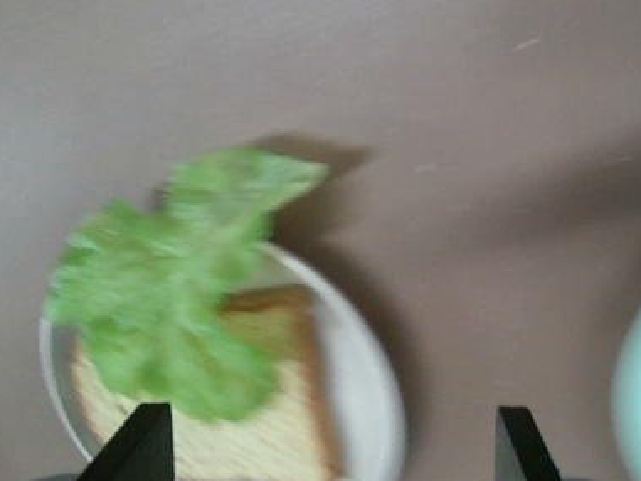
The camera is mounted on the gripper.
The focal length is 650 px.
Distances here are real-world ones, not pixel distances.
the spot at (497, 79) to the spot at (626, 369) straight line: 14.5 centimetres
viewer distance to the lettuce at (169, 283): 29.9 centimetres
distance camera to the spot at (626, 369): 29.0 centimetres
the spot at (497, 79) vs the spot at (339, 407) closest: the spot at (497, 79)
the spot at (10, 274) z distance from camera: 40.1 centimetres
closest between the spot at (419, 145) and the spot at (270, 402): the spot at (419, 145)
